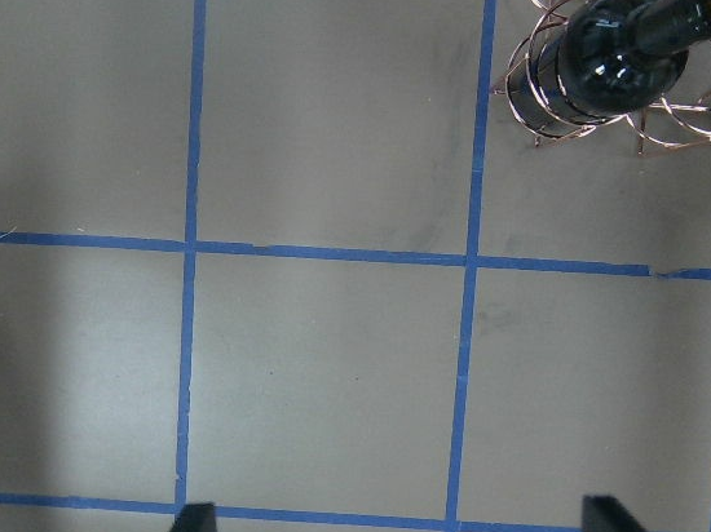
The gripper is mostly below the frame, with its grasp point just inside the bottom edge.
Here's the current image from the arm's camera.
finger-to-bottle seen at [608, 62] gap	0.286 m
